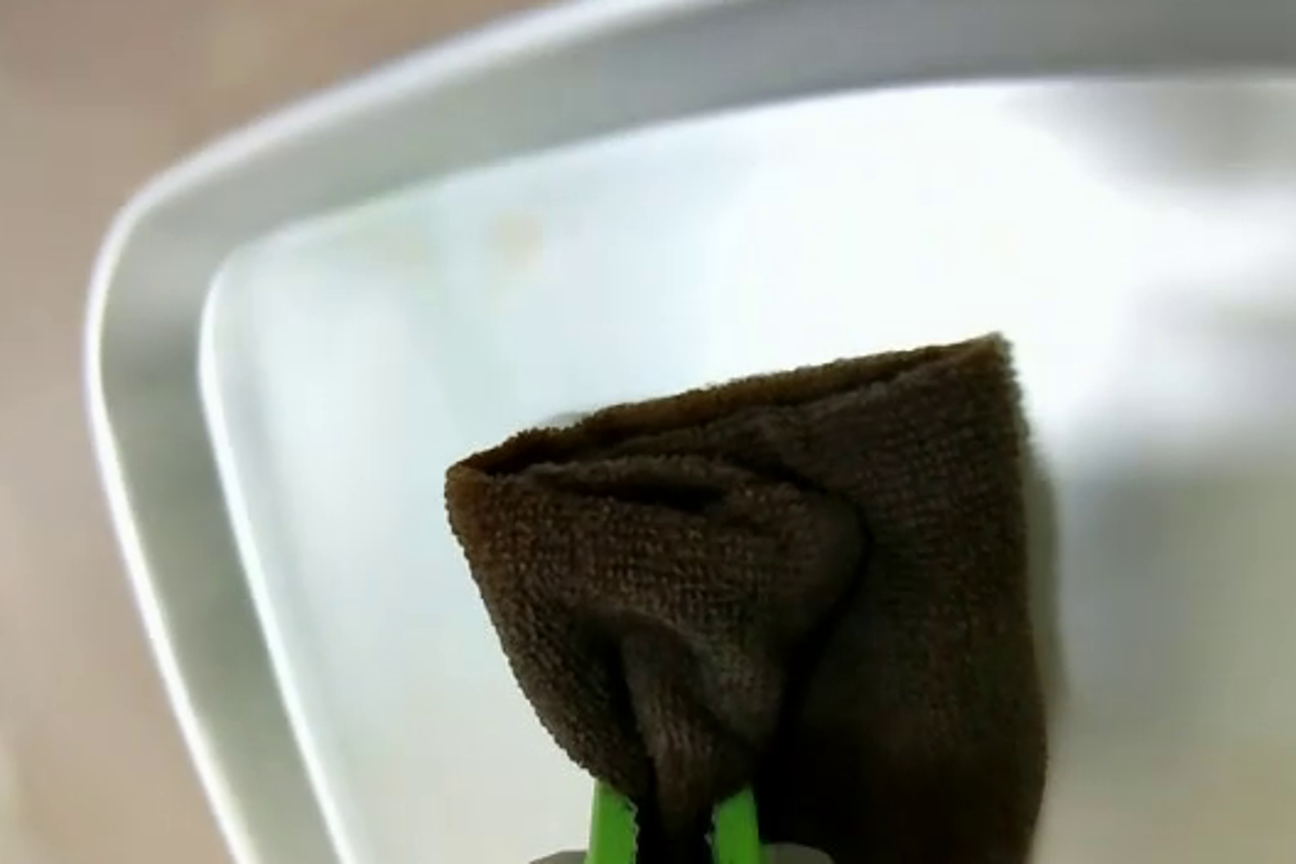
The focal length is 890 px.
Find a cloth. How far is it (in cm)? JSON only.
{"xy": [813, 548], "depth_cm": 11.4}
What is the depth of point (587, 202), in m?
0.136
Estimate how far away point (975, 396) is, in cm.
11.3
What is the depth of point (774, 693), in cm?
11.7
